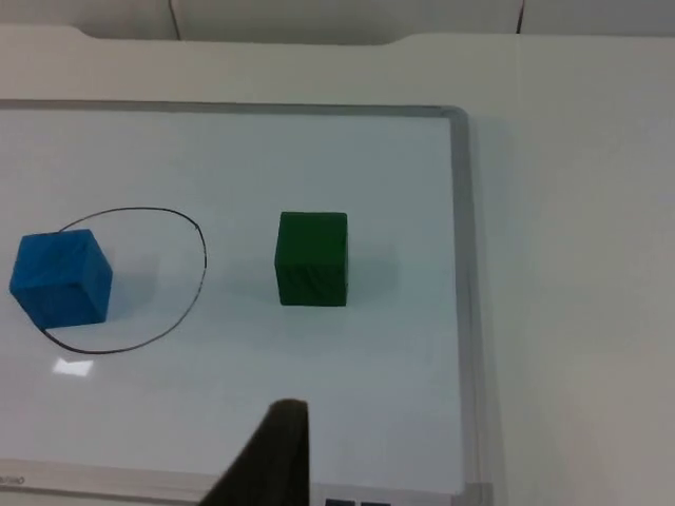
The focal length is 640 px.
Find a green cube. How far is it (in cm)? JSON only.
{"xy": [310, 260], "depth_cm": 43.8}
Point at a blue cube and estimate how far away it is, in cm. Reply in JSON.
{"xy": [61, 276], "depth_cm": 44.2}
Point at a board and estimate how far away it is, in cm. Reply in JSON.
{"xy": [172, 408], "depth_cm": 43.0}
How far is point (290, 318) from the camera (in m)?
0.472
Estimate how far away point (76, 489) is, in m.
0.399
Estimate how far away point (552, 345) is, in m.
0.447
